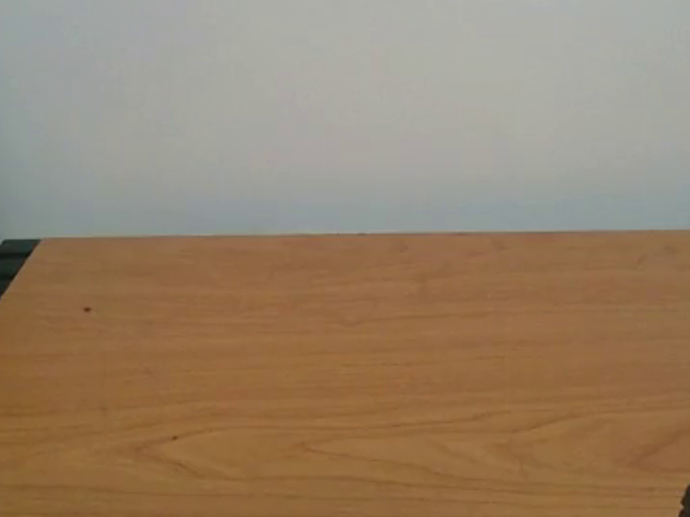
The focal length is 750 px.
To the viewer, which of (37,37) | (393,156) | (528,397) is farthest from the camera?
(393,156)

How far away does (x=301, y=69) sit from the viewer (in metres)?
0.471

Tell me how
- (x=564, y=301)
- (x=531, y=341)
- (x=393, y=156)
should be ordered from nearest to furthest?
(x=531, y=341) < (x=564, y=301) < (x=393, y=156)

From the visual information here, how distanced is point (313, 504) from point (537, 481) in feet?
0.293

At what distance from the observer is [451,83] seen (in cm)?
48.1

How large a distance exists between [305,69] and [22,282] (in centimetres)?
21.6

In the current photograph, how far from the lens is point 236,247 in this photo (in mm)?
473

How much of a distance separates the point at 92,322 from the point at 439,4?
0.905ft

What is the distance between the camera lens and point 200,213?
516 millimetres

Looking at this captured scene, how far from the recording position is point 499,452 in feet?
1.028

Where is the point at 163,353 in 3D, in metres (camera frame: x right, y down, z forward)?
(-0.091, 0.048, 0.372)

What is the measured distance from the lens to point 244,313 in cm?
40.6

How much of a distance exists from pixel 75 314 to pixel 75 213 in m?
0.131

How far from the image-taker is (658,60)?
18.95 inches

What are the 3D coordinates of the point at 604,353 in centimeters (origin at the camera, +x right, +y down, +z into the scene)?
(12.8, 4.7, 37.8)

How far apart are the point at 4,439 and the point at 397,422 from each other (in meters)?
0.170

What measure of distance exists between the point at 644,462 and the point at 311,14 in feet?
1.010

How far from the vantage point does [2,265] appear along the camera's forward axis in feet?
1.594

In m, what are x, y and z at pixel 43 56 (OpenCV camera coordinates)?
(-0.189, -0.126, 0.457)

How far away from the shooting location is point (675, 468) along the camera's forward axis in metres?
0.308

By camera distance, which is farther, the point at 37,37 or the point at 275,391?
the point at 37,37

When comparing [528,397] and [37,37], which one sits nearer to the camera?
[528,397]

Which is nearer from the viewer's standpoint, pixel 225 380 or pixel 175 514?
pixel 175 514
